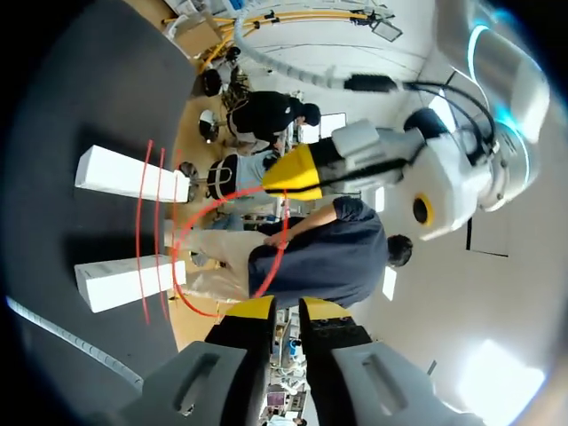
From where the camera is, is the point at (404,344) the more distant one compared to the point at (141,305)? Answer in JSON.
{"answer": true}
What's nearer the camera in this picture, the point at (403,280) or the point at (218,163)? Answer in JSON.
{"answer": "point at (218,163)"}
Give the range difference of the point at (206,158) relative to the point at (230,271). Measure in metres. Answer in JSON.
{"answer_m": 0.83}
